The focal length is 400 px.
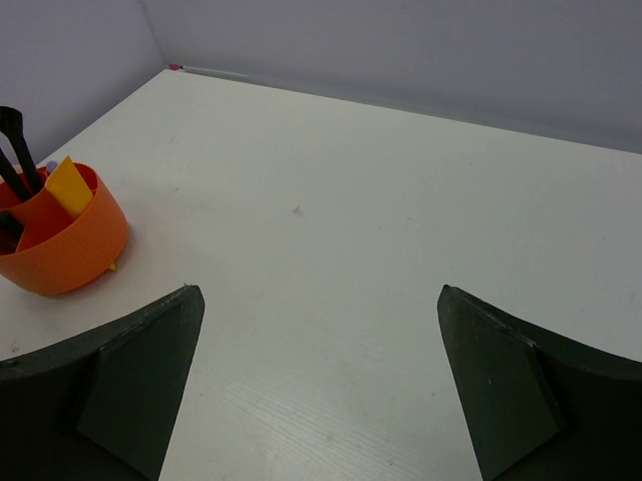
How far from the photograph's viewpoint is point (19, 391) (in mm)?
61

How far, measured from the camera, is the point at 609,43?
0.466m

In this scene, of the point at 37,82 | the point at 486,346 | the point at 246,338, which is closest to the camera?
the point at 486,346

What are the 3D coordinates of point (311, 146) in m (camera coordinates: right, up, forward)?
(-0.009, 0.139, 0.596)

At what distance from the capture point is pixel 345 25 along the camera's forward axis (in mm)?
616

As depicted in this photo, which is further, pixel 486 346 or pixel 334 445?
pixel 334 445

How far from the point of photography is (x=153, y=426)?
0.108 meters

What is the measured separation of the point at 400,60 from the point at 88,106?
1.938 feet

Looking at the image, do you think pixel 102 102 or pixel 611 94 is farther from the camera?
pixel 102 102

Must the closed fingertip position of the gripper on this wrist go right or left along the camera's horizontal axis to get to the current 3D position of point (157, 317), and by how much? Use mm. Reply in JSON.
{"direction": "left", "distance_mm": 45}

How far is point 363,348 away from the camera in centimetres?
38.1

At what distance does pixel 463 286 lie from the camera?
1.347 ft

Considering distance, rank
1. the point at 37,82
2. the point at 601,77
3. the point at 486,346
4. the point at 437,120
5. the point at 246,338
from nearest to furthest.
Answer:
the point at 486,346, the point at 246,338, the point at 601,77, the point at 437,120, the point at 37,82

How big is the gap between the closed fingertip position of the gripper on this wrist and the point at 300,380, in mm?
247

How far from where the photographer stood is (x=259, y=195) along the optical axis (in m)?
0.540

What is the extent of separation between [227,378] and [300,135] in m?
0.385

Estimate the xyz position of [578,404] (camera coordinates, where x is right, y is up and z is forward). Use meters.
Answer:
(0.045, -0.028, 0.067)

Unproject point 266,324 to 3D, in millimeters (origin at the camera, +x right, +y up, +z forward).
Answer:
(-53, -89, 412)

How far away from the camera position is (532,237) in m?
0.438

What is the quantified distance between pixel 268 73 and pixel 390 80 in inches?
10.06

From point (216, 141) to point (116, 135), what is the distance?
19.6cm

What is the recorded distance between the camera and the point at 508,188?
491mm

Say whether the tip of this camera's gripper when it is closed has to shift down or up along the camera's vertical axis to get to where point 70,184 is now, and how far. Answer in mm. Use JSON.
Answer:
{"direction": "up", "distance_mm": 77}

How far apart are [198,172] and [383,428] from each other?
434 mm

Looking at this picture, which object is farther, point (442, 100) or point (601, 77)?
point (442, 100)

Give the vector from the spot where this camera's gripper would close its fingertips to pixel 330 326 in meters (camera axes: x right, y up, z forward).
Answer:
(0.013, -0.068, 0.252)

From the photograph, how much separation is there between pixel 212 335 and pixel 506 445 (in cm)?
35.7
